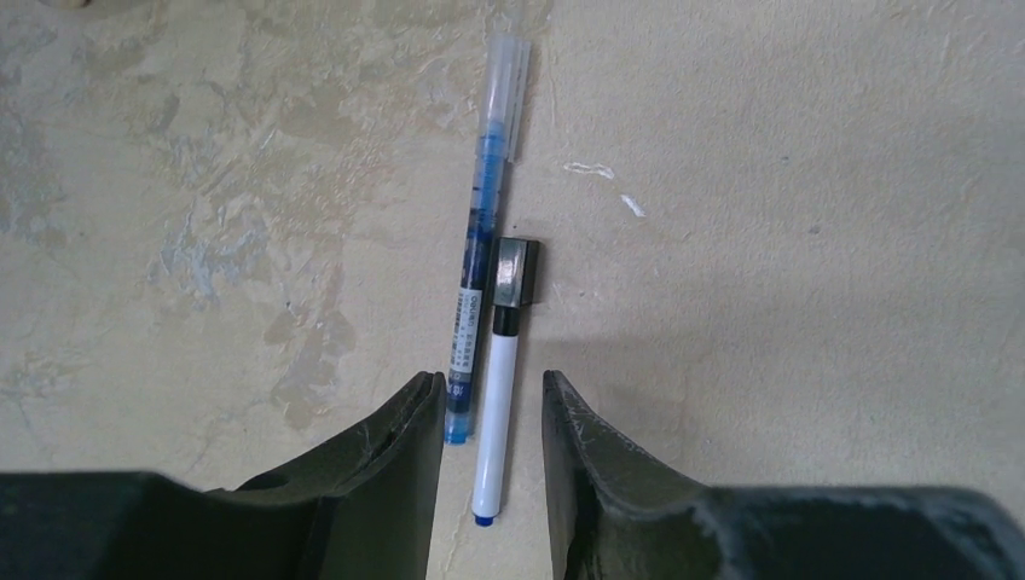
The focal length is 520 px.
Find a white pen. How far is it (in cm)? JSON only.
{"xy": [517, 250], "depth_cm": 17.2}
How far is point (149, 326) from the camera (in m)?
0.255
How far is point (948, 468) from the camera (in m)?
0.143
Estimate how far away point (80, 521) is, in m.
0.032
